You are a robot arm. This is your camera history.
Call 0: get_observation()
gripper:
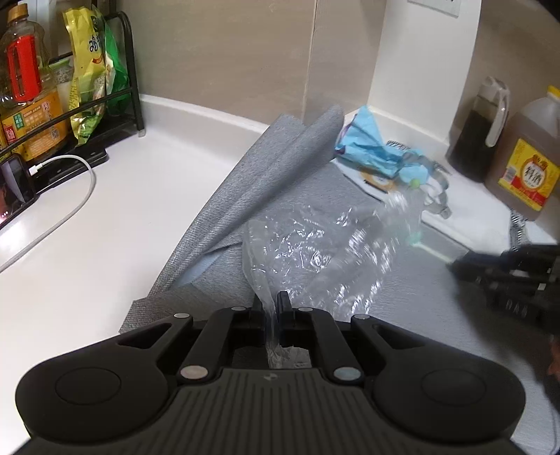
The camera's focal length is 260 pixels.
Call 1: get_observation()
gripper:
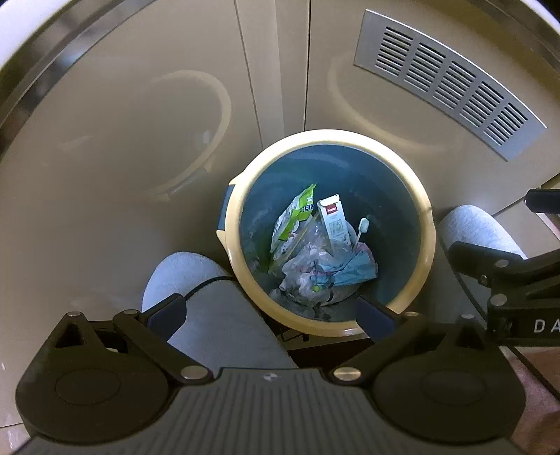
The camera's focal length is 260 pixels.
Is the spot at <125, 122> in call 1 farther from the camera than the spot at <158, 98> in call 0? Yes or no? no
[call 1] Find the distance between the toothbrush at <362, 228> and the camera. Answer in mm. 489 mm
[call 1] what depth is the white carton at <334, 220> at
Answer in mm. 489 mm
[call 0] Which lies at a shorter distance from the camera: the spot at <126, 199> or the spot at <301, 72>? the spot at <301, 72>
